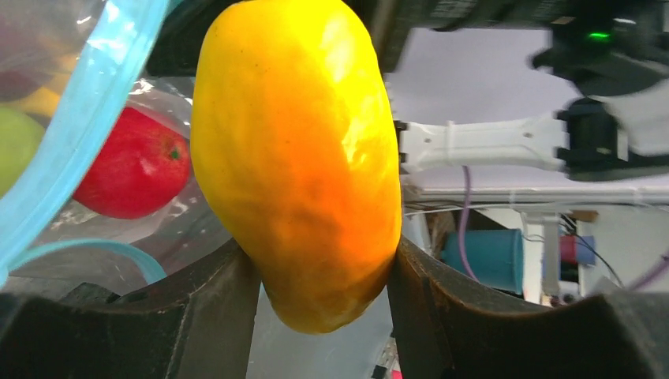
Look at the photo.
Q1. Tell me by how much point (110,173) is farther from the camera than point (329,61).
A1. My estimate is 4.8 in.

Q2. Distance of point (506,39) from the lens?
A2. Its depth is about 24.0 in.

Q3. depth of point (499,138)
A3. Maybe 16.8 in.

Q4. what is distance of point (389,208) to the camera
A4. Its depth is about 3.9 in.

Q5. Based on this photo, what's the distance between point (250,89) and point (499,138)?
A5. It's about 16.6 in.

